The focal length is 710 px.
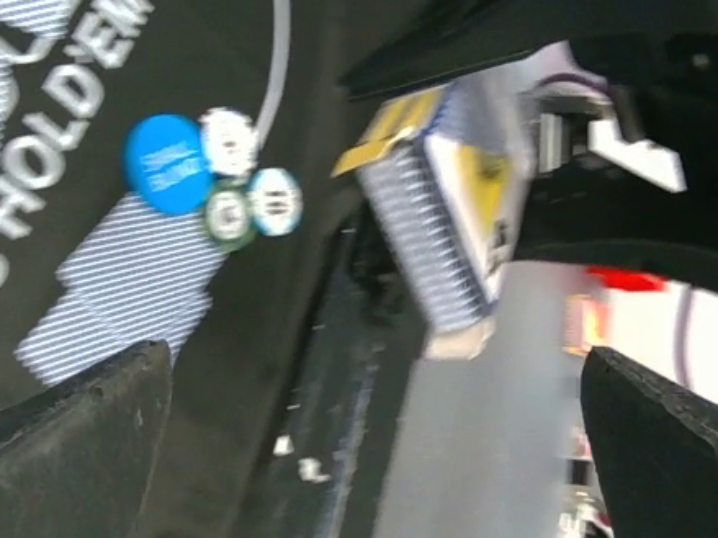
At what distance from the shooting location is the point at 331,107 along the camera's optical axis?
1.554 feet

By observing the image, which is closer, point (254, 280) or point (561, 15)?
point (561, 15)

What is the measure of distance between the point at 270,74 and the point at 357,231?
0.125 metres

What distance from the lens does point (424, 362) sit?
0.567 m

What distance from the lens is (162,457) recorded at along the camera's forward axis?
352 mm

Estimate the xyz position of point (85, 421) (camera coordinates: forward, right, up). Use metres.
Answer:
(0.108, -0.041, -0.023)

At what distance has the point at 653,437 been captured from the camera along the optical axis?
0.348ft

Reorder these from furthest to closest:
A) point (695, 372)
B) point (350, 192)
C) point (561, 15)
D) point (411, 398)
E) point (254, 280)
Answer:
point (695, 372)
point (411, 398)
point (350, 192)
point (254, 280)
point (561, 15)

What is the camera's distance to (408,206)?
0.613 ft

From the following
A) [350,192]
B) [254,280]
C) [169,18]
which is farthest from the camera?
[350,192]

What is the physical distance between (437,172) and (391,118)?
2.1cm

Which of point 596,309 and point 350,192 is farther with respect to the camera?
point 596,309

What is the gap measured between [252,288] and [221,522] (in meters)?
0.129

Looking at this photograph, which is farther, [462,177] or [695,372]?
[695,372]

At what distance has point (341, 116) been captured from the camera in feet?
1.582

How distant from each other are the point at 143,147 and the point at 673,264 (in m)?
0.245

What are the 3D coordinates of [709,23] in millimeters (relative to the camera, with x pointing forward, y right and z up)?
(153, 78, 54)

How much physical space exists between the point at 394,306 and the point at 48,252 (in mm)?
275

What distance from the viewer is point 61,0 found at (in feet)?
1.040

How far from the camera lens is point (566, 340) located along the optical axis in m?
0.846

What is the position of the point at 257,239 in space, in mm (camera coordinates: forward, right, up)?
(414, -59, 17)

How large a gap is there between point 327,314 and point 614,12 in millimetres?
324

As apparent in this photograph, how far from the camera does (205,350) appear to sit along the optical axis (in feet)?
1.240
